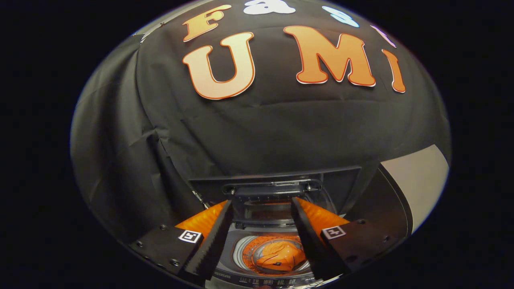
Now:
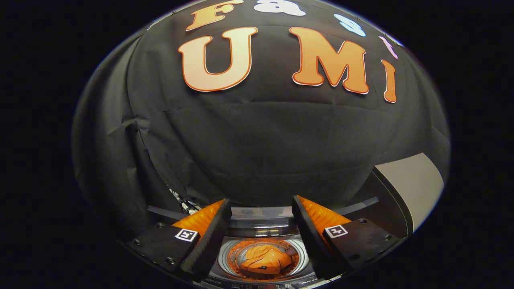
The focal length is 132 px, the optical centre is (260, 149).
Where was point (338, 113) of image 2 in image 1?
[348, 108]
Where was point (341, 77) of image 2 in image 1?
[345, 71]
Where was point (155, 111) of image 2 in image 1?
[172, 121]
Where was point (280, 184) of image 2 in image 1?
hidden
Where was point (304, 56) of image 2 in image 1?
[304, 55]
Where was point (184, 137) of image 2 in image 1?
[203, 142]
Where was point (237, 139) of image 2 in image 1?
[253, 141]
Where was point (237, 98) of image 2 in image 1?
[247, 102]
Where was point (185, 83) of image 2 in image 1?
[197, 93]
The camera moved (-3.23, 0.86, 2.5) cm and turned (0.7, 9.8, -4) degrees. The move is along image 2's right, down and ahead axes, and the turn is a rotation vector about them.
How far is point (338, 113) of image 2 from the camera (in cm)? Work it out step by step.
In image 1: (348, 108)
Lens distortion: too large to triangulate
Depth ≈ 46.4 cm
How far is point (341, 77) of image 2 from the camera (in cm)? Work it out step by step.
In image 1: (345, 71)
Lens distortion: too large to triangulate
Depth ≈ 37.4 cm
